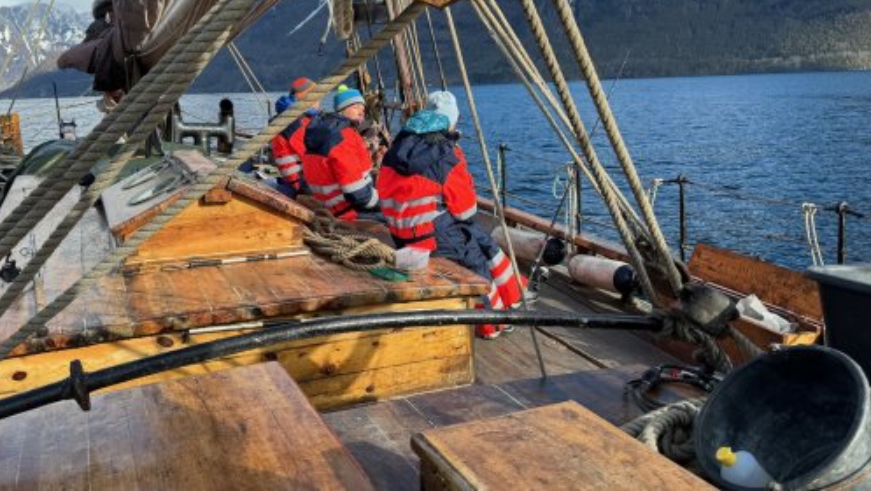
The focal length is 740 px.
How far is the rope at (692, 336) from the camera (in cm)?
255.1
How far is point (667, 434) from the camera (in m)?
2.248
